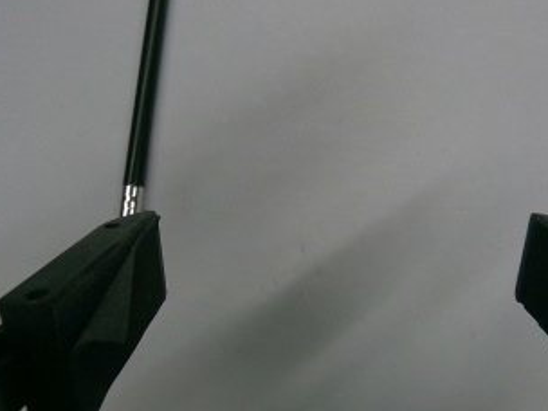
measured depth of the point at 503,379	13.0 cm
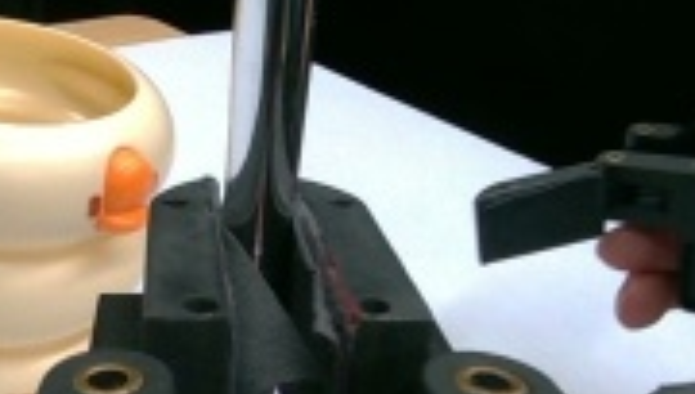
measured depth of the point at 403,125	56.4 cm
